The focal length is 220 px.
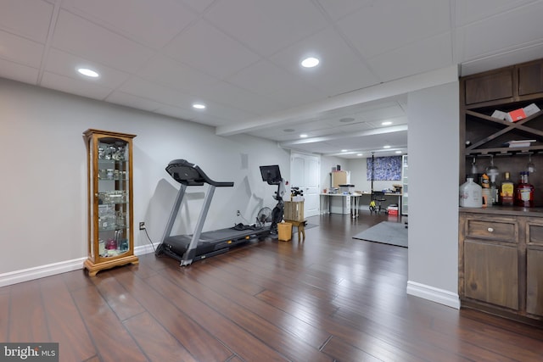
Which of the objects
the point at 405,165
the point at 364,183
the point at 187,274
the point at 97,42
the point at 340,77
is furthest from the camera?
the point at 364,183

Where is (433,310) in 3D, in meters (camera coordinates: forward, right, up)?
(2.07, 1.52, -1.22)

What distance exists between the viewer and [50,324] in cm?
184

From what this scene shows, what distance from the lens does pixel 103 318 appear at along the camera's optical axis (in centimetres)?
193

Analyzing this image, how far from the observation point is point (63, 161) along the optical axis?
9.57 feet

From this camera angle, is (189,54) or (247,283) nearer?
(189,54)

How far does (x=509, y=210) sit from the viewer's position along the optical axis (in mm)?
1926

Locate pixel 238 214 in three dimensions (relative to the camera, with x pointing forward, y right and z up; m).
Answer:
(5.23, -0.78, -0.81)

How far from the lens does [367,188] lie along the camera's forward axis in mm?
9219

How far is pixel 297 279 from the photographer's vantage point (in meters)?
2.74

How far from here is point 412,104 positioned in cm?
238

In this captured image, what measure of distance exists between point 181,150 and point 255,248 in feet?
7.57

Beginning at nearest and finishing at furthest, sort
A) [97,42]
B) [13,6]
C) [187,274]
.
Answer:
[13,6]
[97,42]
[187,274]

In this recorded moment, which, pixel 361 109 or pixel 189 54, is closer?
pixel 189 54

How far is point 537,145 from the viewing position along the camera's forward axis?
2.00 metres

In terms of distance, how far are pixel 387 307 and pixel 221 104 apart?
128 inches

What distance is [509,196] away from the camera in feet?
7.30

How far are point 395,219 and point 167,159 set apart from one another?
263 inches

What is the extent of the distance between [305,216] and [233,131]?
418cm

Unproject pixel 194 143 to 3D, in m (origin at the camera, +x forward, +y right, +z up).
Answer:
(4.36, -1.52, 0.74)

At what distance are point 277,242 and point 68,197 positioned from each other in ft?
11.2

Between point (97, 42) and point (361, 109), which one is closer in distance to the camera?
point (97, 42)

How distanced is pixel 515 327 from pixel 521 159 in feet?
5.28
